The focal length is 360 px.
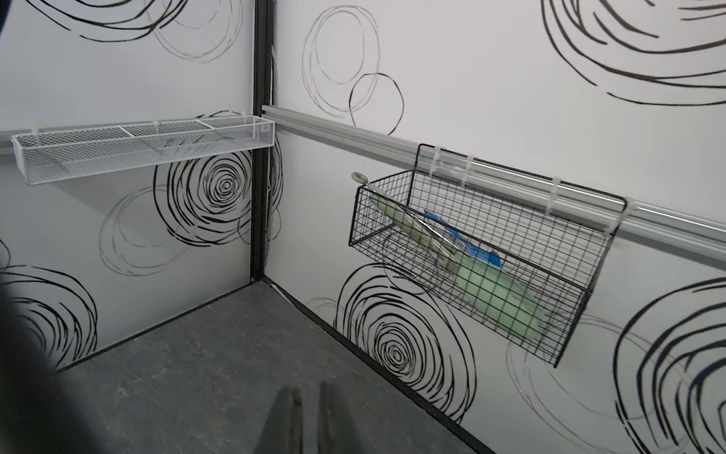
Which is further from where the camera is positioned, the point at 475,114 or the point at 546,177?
the point at 475,114

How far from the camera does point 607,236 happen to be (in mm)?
458

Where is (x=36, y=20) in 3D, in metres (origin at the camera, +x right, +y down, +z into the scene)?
(-0.488, -0.289, 0.444)

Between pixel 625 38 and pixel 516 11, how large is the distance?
0.401 ft

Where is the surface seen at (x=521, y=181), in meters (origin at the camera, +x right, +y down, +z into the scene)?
(0.203, -0.059, 0.503)

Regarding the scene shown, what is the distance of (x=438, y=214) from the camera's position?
0.588 metres

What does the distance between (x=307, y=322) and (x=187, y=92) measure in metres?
0.537

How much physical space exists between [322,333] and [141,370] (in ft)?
1.197

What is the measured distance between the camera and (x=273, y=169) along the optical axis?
2.900ft

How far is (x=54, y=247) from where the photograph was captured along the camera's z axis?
56.9 cm

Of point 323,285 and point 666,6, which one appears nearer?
point 666,6

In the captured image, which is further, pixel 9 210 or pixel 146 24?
pixel 146 24

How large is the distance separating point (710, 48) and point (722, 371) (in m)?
0.326

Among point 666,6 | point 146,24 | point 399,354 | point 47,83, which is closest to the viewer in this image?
point 666,6

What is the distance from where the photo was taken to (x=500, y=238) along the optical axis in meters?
0.542

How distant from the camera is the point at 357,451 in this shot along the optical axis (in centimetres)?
7.2

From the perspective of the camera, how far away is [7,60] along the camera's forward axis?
0.433 metres

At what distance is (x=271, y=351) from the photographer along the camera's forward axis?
728 mm

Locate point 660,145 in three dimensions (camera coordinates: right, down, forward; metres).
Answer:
(0.320, -0.087, 0.441)

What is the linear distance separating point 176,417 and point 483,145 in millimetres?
629

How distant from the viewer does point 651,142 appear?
44.5 cm

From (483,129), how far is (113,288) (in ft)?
2.456

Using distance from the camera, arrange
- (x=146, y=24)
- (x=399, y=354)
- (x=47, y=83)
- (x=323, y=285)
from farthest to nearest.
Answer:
(x=323, y=285), (x=399, y=354), (x=146, y=24), (x=47, y=83)
